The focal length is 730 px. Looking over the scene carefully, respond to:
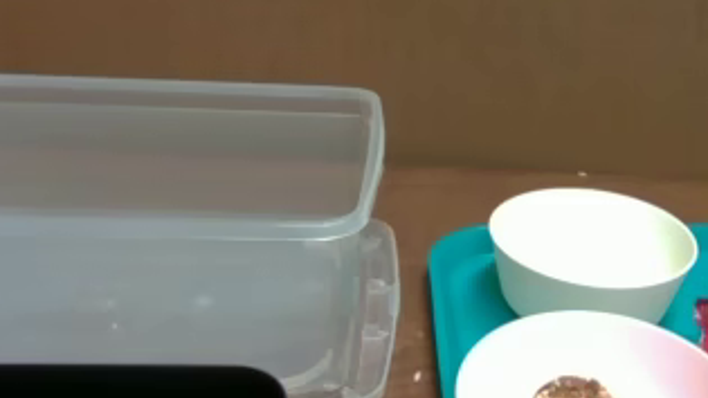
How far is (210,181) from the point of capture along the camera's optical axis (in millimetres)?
484

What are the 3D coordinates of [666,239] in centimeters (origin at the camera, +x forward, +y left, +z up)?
(41.0, -18.4, -2.3)

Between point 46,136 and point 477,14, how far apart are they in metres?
0.310

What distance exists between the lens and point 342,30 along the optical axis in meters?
0.585

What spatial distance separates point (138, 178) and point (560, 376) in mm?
298

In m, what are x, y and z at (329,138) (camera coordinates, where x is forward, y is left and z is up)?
(0.458, 0.013, 0.036)

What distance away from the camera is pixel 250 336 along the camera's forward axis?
1.222ft

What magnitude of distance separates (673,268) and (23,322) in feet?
1.115

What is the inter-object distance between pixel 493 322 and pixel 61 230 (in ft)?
0.735

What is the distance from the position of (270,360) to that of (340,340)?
0.036m

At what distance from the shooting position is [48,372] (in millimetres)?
322

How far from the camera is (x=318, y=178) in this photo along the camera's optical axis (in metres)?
0.471

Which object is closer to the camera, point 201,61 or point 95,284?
point 95,284

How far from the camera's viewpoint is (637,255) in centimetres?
42.2

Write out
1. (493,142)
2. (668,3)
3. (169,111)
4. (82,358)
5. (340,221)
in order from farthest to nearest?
1. (493,142)
2. (668,3)
3. (169,111)
4. (82,358)
5. (340,221)

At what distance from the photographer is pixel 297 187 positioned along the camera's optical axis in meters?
0.476

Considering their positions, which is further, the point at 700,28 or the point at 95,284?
the point at 700,28

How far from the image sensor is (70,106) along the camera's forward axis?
1.547ft

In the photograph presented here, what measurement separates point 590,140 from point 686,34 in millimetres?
112

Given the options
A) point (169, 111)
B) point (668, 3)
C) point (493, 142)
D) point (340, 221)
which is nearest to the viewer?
point (340, 221)

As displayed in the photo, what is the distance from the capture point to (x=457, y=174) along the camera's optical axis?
1.965ft

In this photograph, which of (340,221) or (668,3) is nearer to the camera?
(340,221)

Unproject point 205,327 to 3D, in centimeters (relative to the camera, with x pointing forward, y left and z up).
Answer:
(36.7, 7.0, -6.3)
